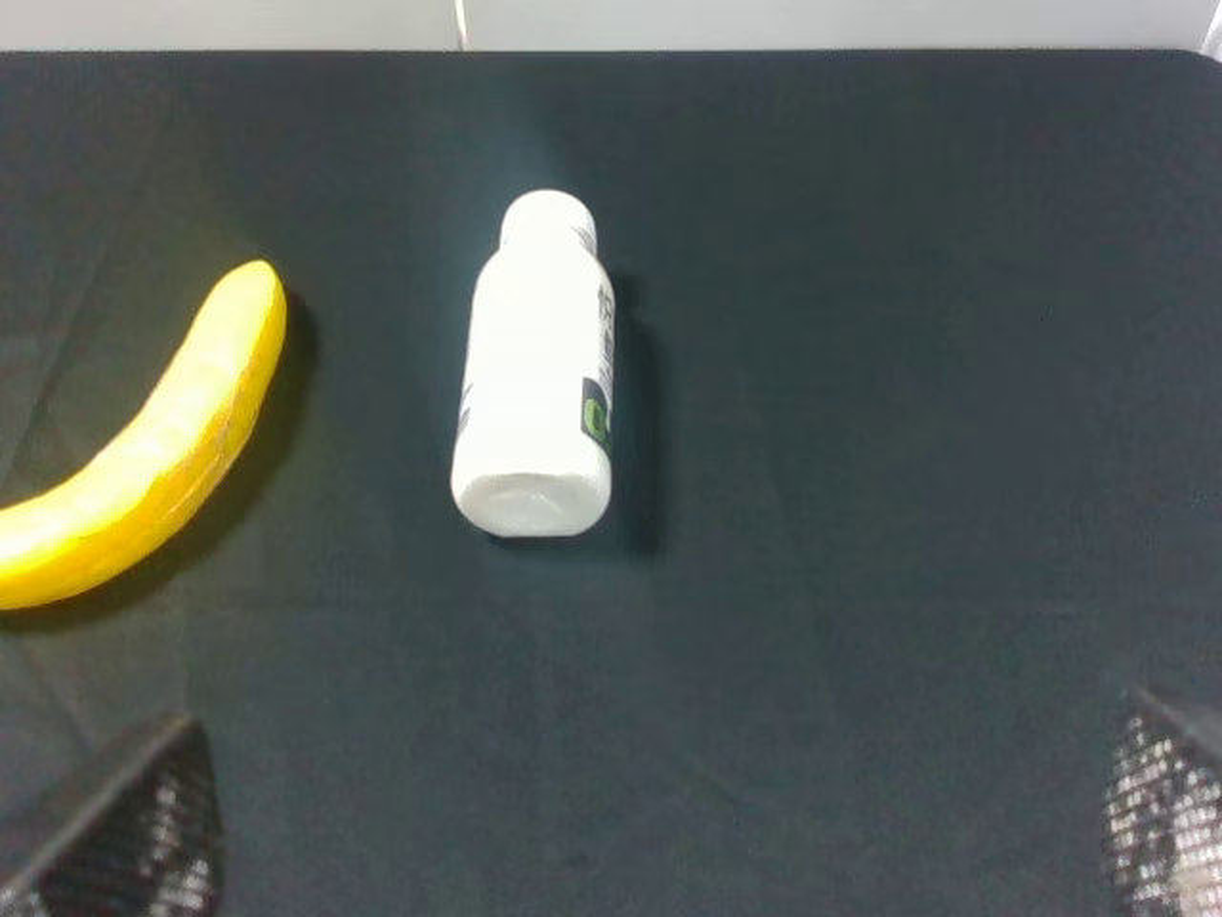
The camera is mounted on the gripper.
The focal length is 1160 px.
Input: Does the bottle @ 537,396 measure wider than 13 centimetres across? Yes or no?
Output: no
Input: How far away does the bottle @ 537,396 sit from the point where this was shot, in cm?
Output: I'd say 42 centimetres.
